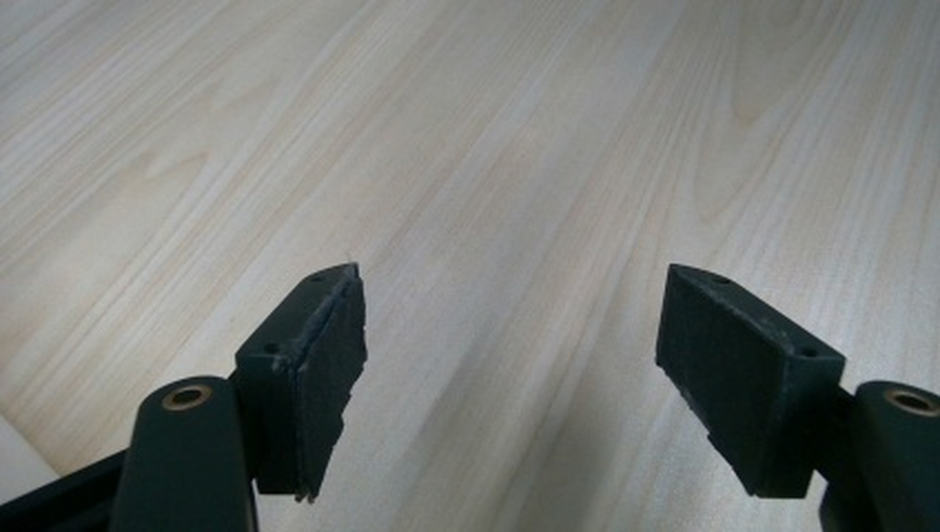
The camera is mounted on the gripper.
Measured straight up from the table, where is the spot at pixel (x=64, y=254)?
0.000 m.
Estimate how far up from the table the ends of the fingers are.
0.029 m.
